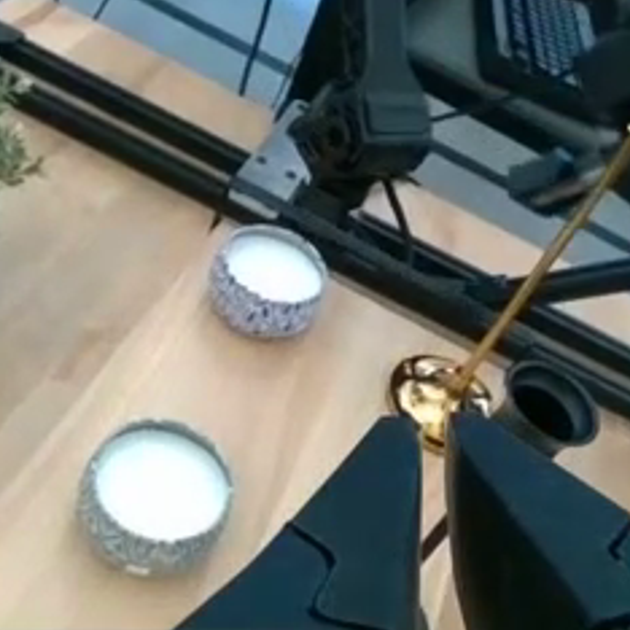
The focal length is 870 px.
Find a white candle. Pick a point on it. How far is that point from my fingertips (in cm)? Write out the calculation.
Where the fingertips would meet: pixel (424, 443), depth ≈ 11.0 cm
White candle: pixel (160, 472), depth ≈ 36.4 cm
Forward = object depth − fingertip depth = 36.4 − 11.0 = 25.4 cm
Right of the fingertips ≈ -8.7 cm
Down from the fingertips ≈ 5.7 cm
Straight-line distance = √(forward² + right² + down²) = √(25.4² + (-8.7)² + 5.7²) = 27.4 cm
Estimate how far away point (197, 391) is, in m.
0.436
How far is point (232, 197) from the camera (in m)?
0.766
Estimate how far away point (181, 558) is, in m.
0.349
